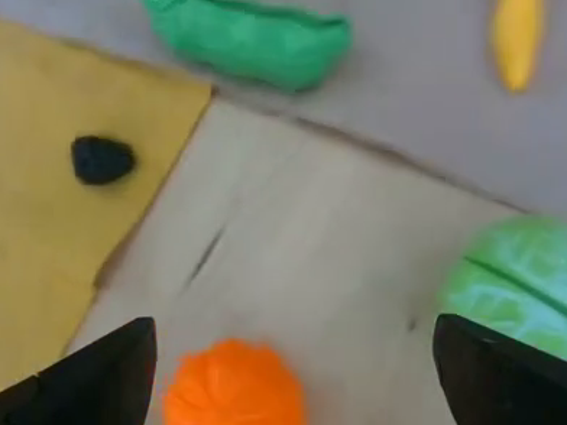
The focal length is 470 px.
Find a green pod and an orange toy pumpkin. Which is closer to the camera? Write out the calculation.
Green pod: pixel (281, 46), depth ≈ 18.3 cm
Orange toy pumpkin: pixel (232, 402), depth ≈ 15.3 cm
Depths: 15.3 < 18.3
Closer to the camera: orange toy pumpkin
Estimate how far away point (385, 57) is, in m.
0.198
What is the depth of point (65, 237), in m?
0.214
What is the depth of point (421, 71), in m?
0.194
